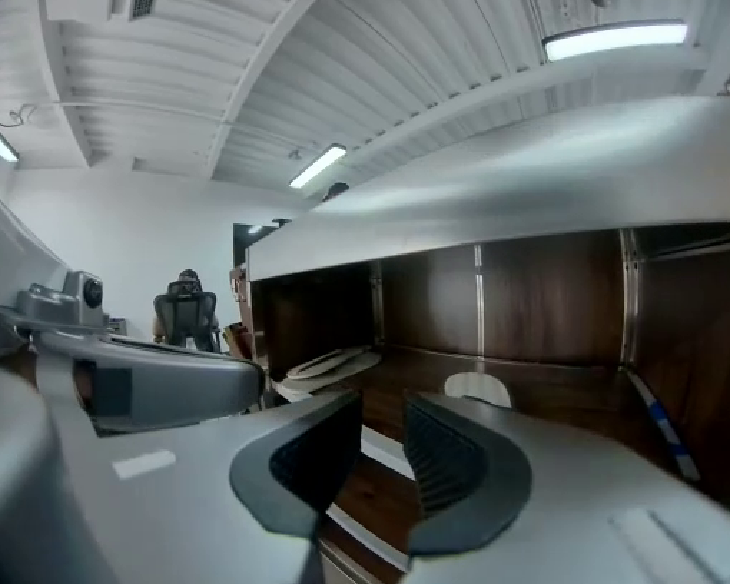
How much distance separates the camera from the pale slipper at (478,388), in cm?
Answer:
The camera is 28.9 centimeters from the pale slipper at (478,388).
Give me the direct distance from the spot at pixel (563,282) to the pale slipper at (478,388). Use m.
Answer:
The distance is about 0.319 meters.
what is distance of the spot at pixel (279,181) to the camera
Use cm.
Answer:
I'd estimate 336.0 centimeters.
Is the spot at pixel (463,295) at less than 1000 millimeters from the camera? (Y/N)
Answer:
Y
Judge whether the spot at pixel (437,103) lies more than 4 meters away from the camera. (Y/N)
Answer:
N
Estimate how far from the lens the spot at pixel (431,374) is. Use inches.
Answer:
Around 17.7 inches.
